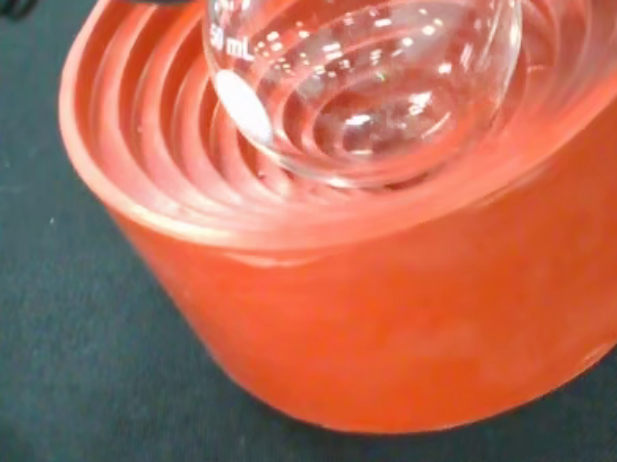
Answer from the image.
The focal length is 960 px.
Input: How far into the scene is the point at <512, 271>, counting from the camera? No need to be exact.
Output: About 13 centimeters.
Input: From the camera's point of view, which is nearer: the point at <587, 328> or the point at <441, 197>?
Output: The point at <441, 197>.
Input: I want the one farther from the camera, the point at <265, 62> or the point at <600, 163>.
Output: The point at <265, 62>.
